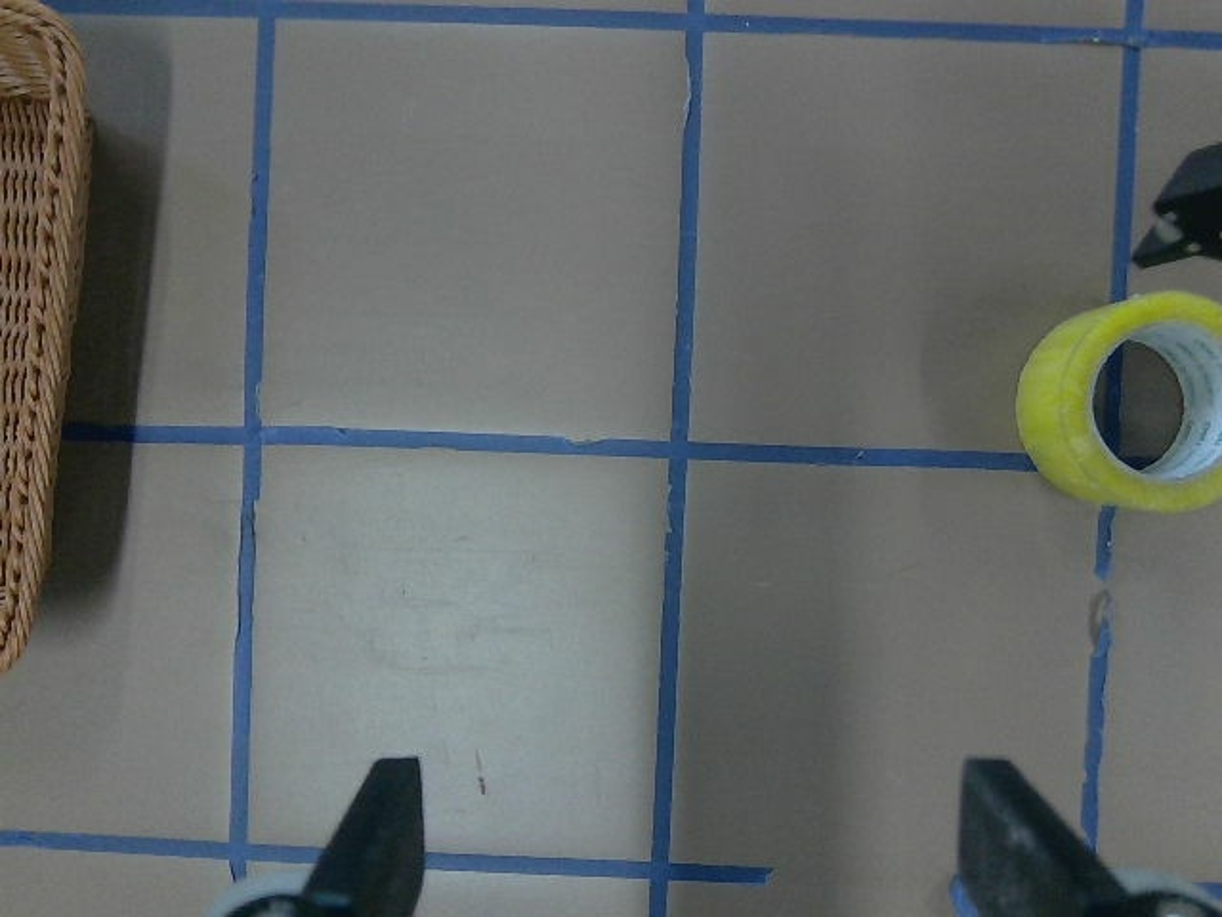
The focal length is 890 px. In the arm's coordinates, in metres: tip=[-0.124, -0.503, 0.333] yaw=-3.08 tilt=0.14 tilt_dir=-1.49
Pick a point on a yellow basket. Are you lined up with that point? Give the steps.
Yellow basket: pixel (35, 392)
Going straight down, the gripper lands at: (645, 580)
Offset right in the image ≈ -0.304 m
Offset up in the image ≈ 0.106 m
Image right, in the arm's axes = (cos(yaw), sin(yaw)) = (cos(-3.08), sin(-3.08)) = (-0.998, -0.062)
Image up, in the arm's axes = (-sin(yaw), cos(yaw)) = (0.062, -0.998)
Move = offset right · image right + offset up · image up = -0.304 · (-0.998, -0.062) + 0.106 · (0.062, -0.998) = (0.310, -0.087) m
Target = tip + move = (-0.124, -0.503) + (0.310, -0.087) = (0.186, -0.590) m
Length of the move = √(0.310² + (-0.087)²) = 0.322 m
Lined up (within 0.02 m)? 0.322 ≥ 0.02, so no
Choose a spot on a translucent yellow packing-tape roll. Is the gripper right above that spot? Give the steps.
Translucent yellow packing-tape roll: pixel (1177, 325)
Going straight down, the gripper lands at: (645, 580)
Offset right in the image ≈ 0.273 m
Offset up in the image ≈ 0.130 m
Image right, in the arm's axes = (cos(yaw), sin(yaw)) = (cos(-3.08), sin(-3.08)) = (-0.998, -0.062)
Image up, in the arm's axes = (-sin(yaw), cos(yaw)) = (0.062, -0.998)
Move = offset right · image right + offset up · image up = 0.273 · (-0.998, -0.062) + 0.130 · (0.062, -0.998) = (-0.264, -0.147) m
Target = tip + move = (-0.124, -0.503) + (-0.264, -0.147) = (-0.388, -0.650) m
Length of the move = √((-0.264)² + (-0.147)²) = 0.302 m
Lined up (within 0.02 m)? 0.302 ≥ 0.02, so no
